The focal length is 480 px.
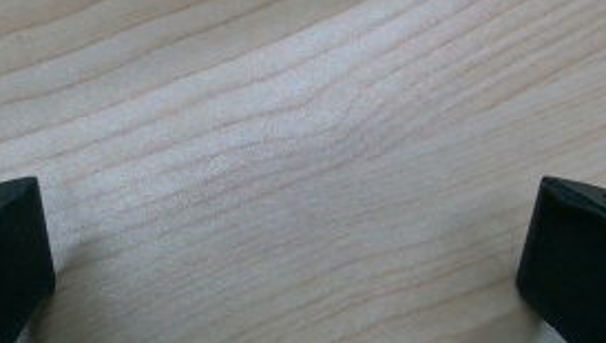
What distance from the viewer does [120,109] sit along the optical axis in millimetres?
107

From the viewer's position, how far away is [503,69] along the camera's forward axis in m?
0.124

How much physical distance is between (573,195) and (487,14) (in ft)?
0.227

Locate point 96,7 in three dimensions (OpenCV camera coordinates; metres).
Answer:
(-0.052, -0.041, 0.118)

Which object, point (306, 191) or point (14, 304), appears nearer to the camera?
point (14, 304)

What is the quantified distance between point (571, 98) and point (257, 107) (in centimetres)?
7.5

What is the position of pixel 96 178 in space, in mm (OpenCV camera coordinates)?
(-44, 1, 99)

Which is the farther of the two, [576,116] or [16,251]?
[576,116]

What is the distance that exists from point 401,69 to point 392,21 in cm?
1.5

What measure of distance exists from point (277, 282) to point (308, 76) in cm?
5.0

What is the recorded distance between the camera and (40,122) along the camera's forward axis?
0.103 m

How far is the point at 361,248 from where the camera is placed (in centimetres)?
9.9

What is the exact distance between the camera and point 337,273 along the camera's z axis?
0.315 ft

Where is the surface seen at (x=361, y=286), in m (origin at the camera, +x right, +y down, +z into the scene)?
(0.011, 0.023, 0.095)

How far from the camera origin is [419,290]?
9.6 cm

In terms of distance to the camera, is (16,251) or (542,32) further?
(542,32)

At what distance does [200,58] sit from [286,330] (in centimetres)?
6.6

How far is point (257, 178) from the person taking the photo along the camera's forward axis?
103mm

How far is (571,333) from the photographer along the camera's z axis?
0.257ft

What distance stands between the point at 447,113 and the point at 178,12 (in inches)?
2.75

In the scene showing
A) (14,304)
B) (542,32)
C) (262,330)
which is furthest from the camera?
(542,32)

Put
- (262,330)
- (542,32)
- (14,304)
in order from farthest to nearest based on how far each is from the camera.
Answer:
(542,32)
(262,330)
(14,304)

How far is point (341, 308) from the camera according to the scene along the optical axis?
0.093 metres
